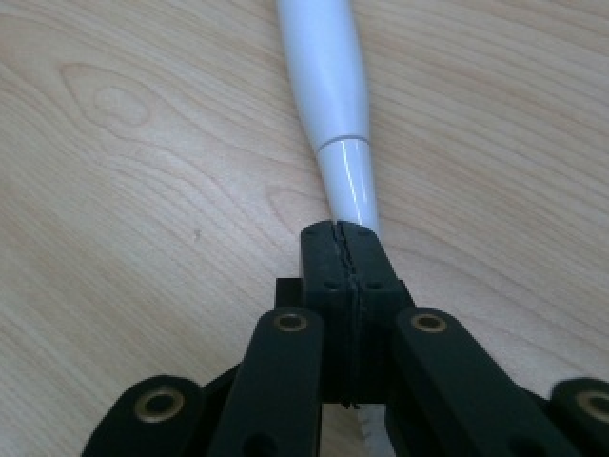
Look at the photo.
Seen from the camera, the spot at pixel 290,86 lies at a depth of 14.7 centimetres.
The z-distance from the camera to the spot at pixel 562,168 is 13.1 centimetres.
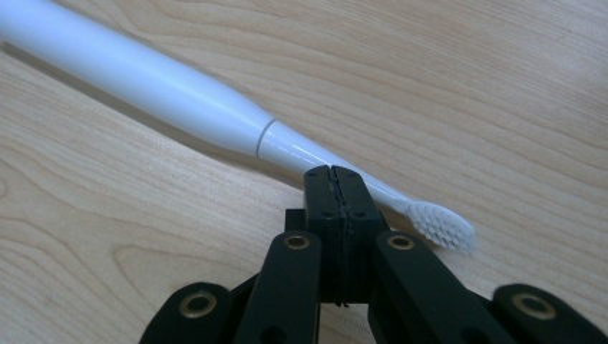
Seen from the camera, the spot at pixel 349,171 lies at a depth of 9.7 centimetres.
The z-distance from the camera to the spot at pixel 218,144 is 12.7 centimetres.
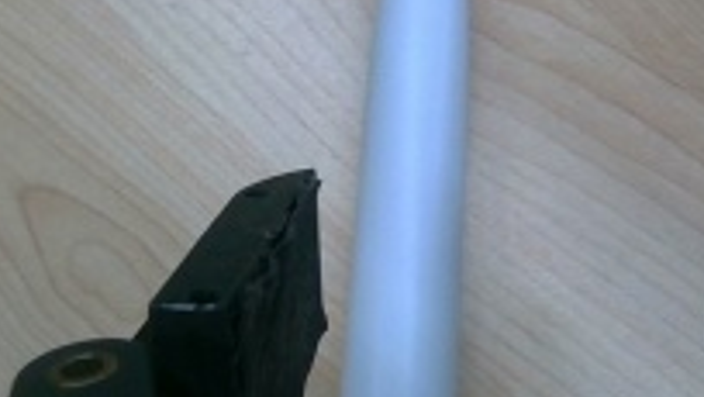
Seen from the camera, the spot at pixel 636,298 lies at a depth of 17.6 centimetres.
The z-distance from the camera to the spot at pixel 29,174 is 19.9 centimetres.
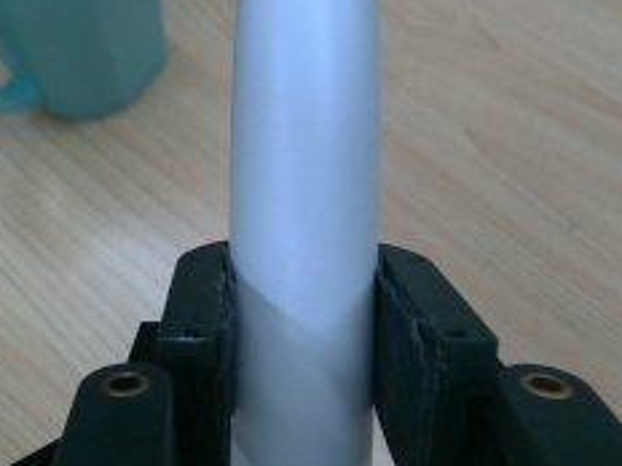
Seen from the camera, the spot at pixel 502,338 lies at a depth of 21.6 centimetres.
The z-distance from the camera to the spot at pixel 615,12 is 29.6 centimetres.
